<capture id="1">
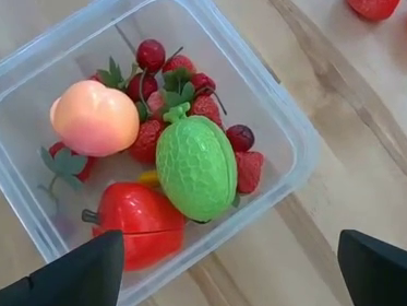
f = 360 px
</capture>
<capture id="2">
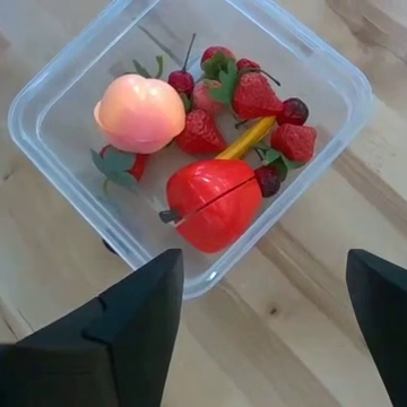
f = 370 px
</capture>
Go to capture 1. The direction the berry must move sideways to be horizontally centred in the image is right.
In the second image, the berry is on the right.
